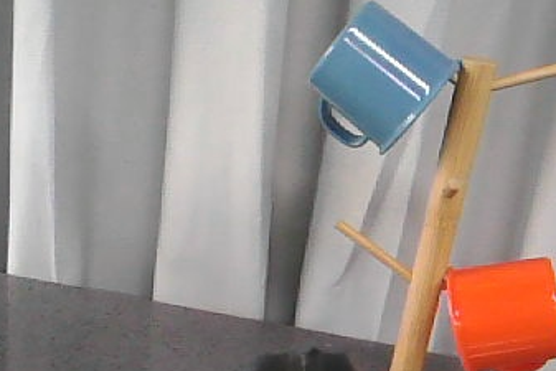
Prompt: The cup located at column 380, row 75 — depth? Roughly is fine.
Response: 47 centimetres.

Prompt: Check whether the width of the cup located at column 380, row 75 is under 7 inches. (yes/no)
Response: Yes.

